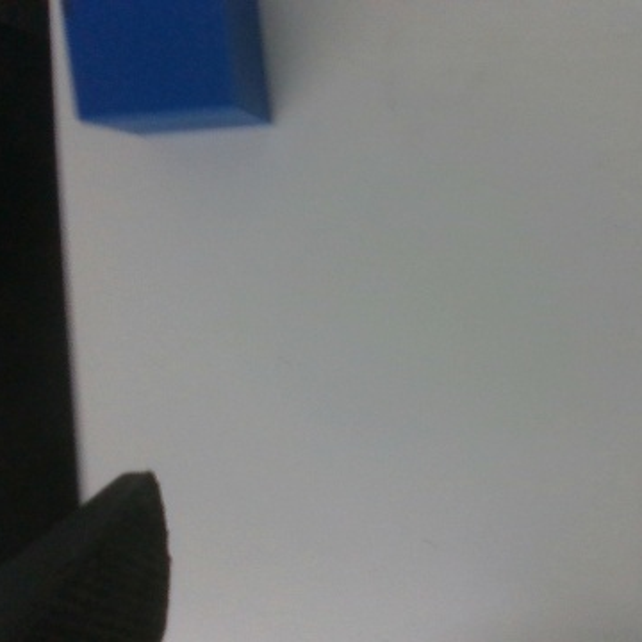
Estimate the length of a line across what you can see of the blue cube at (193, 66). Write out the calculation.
True size ~ 6.6 cm
Edge pixels: (70, 66), (266, 66)
Size in pixels = 266 - 70 = 196 px
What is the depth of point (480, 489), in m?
0.312
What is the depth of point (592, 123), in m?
0.284
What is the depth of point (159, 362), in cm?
31.6
